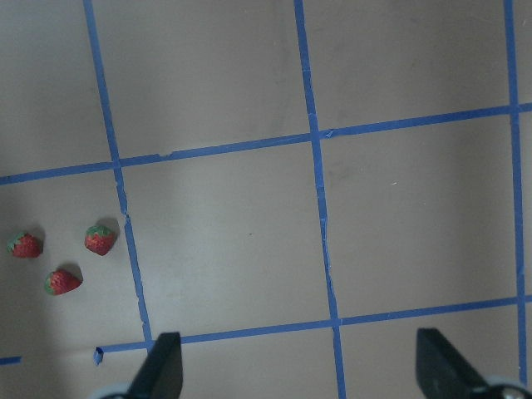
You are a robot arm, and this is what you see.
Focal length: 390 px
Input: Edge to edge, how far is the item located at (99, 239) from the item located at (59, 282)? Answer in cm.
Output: 4.7 cm.
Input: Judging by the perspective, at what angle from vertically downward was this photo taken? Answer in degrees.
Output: 8°.
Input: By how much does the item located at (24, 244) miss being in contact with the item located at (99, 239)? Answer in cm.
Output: 6.8 cm.
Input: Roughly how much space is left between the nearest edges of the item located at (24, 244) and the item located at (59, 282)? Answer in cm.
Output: 2.9 cm.
